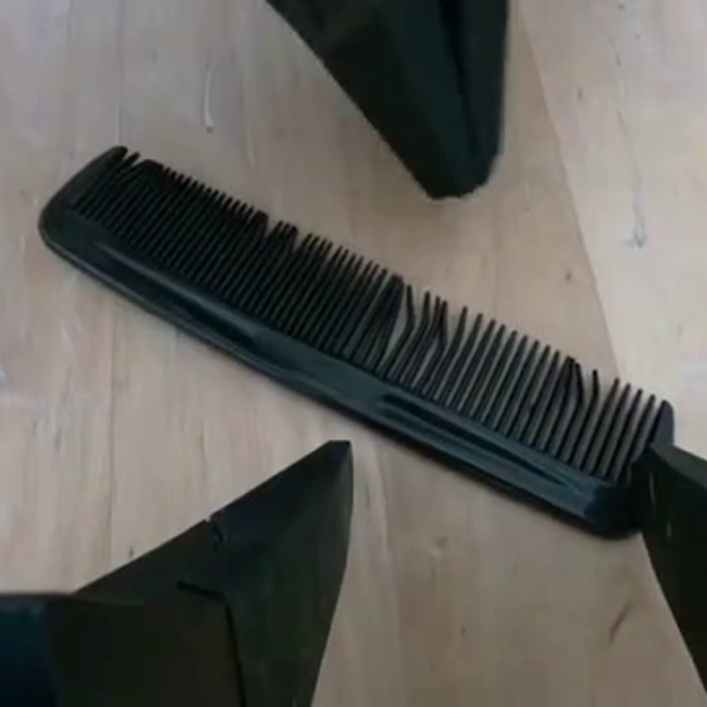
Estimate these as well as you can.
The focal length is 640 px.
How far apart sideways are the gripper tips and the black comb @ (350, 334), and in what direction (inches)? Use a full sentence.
In the left-right direction, the black comb @ (350, 334) is displaced from the claw by 1.0 in to the left.
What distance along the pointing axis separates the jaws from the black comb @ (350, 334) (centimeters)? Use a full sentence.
The forward offset of the black comb @ (350, 334) from the gripper's fingertips along the approach axis is 1.9 cm.
